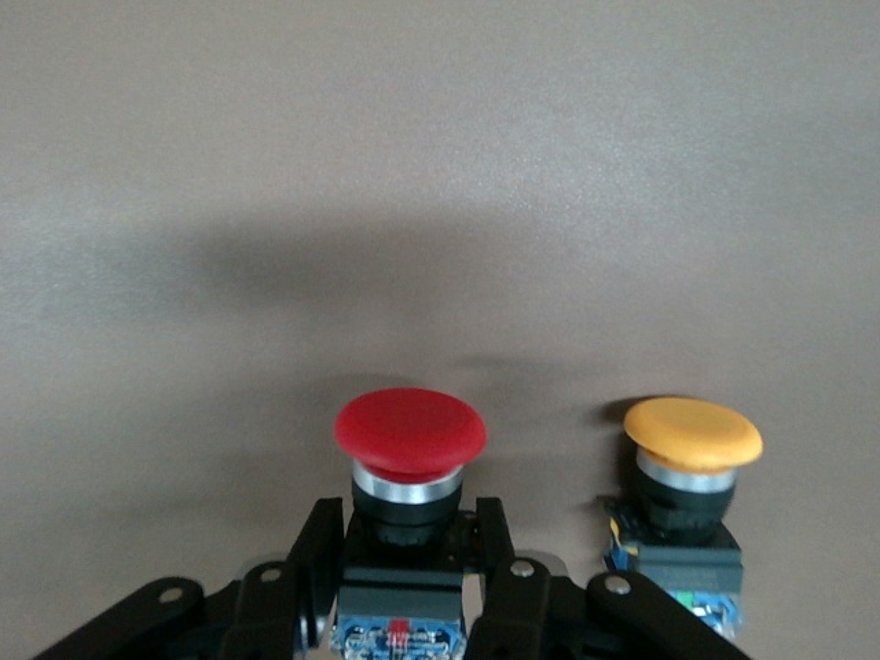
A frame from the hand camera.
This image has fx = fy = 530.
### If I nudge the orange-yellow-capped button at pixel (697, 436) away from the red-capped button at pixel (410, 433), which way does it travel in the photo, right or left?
right

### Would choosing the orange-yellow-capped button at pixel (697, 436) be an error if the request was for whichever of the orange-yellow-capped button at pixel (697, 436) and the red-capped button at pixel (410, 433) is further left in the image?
yes

